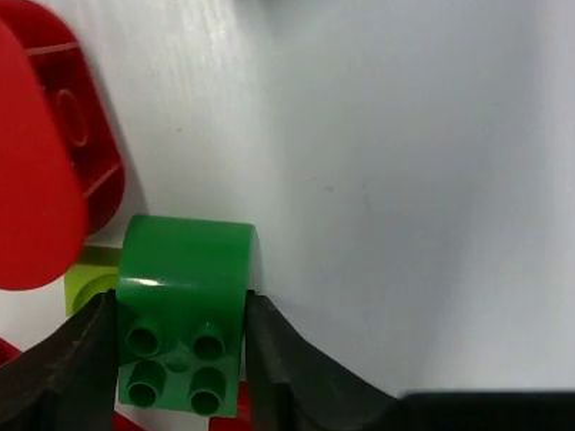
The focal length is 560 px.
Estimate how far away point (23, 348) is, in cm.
16.8
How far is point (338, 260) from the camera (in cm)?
14.5
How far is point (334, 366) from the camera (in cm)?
9.5
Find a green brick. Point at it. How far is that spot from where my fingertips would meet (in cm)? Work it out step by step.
Where the fingertips would meet: at (182, 308), depth ≈ 14.9 cm
Green brick: at (184, 267), depth ≈ 13.2 cm
Forward = object depth − fingertip depth = 13.2 − 14.9 = -1.7 cm
Right of the fingertips ≈ 0.1 cm
Down from the fingertips ≈ -1.2 cm
Straight-line distance = √(forward² + right² + down²) = √((-1.7)² + 0.1² + (-1.2)²) = 2.1 cm
